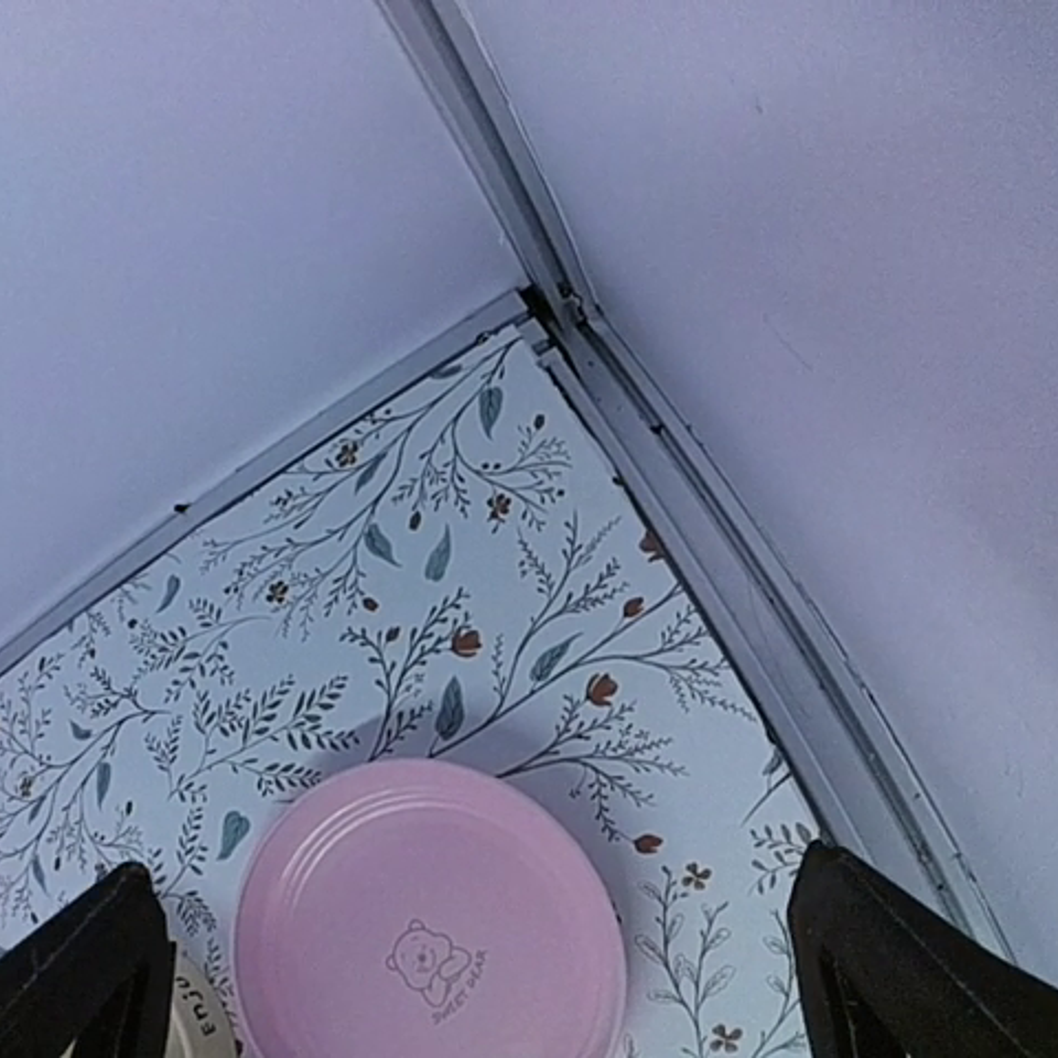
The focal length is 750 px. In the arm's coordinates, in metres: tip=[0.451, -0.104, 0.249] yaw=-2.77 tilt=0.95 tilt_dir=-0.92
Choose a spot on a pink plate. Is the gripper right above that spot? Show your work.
Pink plate: pixel (422, 915)
Going straight down, the gripper lands at: (684, 867)
Error right in the picture ≈ -0.121 m
Error up in the picture ≈ -0.017 m
Picture right, in the arm's axes = (cos(yaw), sin(yaw)) = (cos(-2.77), sin(-2.77)) = (-0.932, -0.363)
Picture up, in the arm's axes = (-sin(yaw), cos(yaw)) = (0.363, -0.932)
Move = error right × picture right + error up × picture up = -0.121 × (-0.932, -0.363) + (-0.017) × (0.363, -0.932) = (0.107, 0.060) m
Target = tip + move = (0.451, -0.104) + (0.107, 0.060) = (0.558, -0.044) m
Distance to move = √(0.107² + 0.060²) = 0.123 m
Lined up (within 0.02 m)? 0.123 ≥ 0.02, so no
